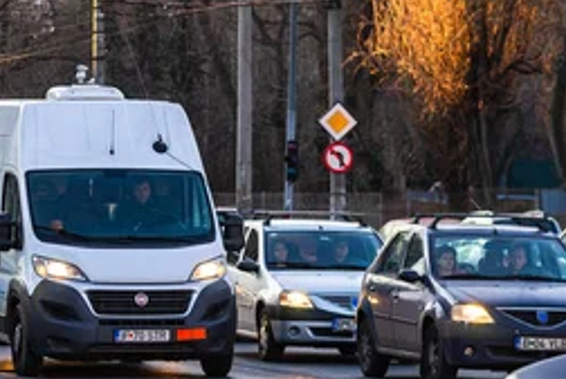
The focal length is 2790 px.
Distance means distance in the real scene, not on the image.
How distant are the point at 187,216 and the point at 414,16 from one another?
28111 millimetres

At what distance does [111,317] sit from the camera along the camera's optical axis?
26.4 meters

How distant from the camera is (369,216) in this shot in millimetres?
56512

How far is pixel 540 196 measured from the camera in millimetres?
61194

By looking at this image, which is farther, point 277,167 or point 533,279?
point 277,167

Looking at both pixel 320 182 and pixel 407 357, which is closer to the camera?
pixel 407 357

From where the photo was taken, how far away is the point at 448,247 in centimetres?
2666

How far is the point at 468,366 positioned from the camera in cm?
2550

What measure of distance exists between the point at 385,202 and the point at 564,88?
4.73 m

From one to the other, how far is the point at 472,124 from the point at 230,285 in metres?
28.3

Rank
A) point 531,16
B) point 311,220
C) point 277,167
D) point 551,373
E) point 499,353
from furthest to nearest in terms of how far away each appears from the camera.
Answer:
point 277,167 → point 531,16 → point 311,220 → point 499,353 → point 551,373

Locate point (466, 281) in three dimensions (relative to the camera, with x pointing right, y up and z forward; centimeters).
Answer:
(172, -86, 2623)

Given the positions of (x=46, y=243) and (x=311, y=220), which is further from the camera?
(x=311, y=220)

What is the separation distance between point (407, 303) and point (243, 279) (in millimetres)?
6825

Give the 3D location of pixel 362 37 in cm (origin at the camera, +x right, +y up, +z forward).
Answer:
(176, 337, 6148)

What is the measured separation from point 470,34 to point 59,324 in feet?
94.3

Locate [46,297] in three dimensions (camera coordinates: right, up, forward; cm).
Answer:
(-223, -102, 2638)

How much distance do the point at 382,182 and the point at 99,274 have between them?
153 feet

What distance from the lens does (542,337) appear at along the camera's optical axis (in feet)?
83.3

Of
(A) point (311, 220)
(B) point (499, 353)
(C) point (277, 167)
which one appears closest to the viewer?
(B) point (499, 353)

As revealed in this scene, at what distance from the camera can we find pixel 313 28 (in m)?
71.8

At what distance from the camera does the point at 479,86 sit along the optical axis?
54.6 m

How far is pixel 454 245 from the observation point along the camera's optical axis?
26.7 meters
